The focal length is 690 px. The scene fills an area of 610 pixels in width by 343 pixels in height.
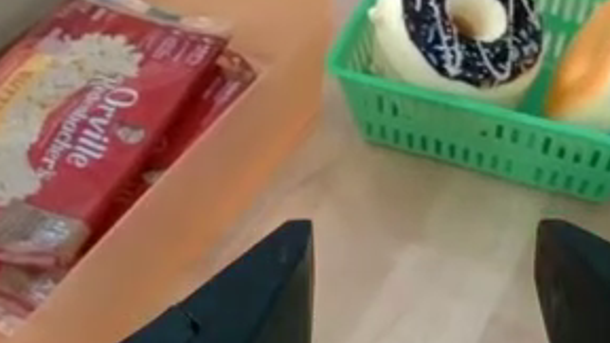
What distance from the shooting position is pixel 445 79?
287mm

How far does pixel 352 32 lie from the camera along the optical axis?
318 mm

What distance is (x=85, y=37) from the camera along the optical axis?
0.380 m

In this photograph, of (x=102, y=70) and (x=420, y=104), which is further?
(x=102, y=70)

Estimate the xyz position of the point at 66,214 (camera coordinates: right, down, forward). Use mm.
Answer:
(-103, 18, 310)

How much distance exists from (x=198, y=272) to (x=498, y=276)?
0.134m

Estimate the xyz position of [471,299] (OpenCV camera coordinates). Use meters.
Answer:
(0.072, 0.055, 0.294)

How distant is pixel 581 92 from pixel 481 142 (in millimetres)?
49

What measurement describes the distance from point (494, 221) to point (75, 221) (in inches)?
7.39

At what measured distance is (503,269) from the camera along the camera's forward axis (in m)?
0.301

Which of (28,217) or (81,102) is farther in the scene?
(81,102)

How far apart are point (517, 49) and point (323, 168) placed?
0.111 m

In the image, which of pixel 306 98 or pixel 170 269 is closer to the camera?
pixel 170 269

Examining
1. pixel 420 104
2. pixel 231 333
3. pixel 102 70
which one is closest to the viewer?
pixel 231 333

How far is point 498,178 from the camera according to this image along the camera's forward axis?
331 millimetres

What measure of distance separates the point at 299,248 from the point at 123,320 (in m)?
0.222

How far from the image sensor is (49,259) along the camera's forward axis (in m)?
0.297

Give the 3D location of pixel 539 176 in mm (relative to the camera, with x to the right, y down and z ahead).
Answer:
(110, 2, 315)

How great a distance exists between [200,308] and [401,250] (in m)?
0.243

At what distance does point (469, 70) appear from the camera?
0.945 feet

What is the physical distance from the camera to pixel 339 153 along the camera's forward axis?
1.152ft

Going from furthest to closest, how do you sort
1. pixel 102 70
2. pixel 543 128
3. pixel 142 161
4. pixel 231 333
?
1. pixel 102 70
2. pixel 142 161
3. pixel 543 128
4. pixel 231 333

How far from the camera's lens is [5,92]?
355mm
